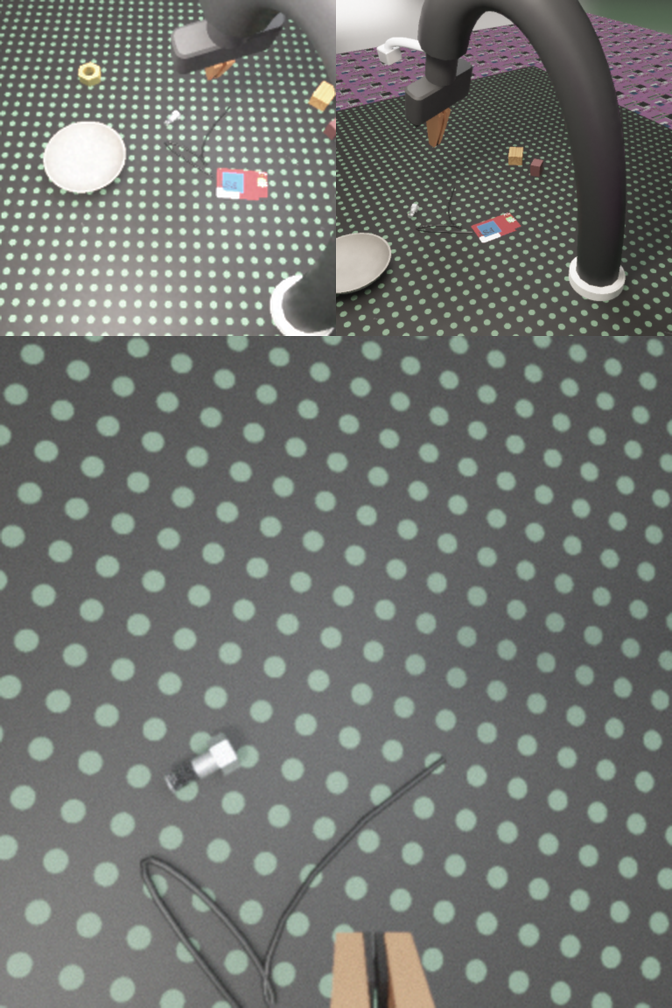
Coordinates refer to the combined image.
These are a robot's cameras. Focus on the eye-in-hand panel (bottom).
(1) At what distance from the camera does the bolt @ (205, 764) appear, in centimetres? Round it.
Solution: 29
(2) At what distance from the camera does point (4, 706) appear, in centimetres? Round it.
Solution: 29
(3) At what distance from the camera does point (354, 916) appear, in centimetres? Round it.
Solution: 31
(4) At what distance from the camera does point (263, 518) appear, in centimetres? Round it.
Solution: 33
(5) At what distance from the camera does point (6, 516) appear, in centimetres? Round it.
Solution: 31
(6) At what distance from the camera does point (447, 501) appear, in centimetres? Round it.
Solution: 35
